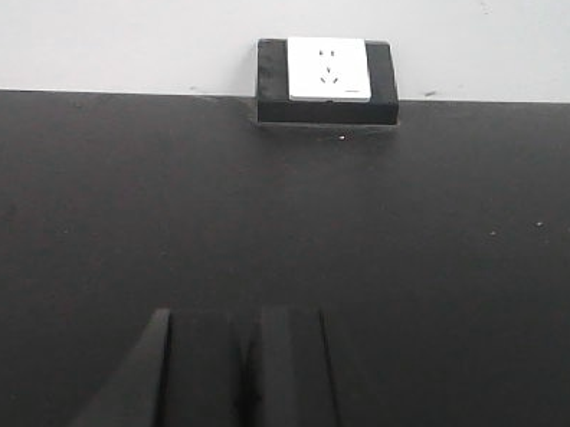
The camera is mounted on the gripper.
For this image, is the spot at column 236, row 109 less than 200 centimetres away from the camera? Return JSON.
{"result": true}
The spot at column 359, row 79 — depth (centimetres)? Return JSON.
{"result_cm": 74}
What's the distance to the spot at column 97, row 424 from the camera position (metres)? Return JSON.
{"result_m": 0.09}
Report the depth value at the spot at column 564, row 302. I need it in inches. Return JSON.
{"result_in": 18}
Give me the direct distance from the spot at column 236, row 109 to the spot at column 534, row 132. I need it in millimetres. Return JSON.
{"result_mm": 309}
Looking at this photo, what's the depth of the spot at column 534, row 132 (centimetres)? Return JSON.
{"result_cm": 74}
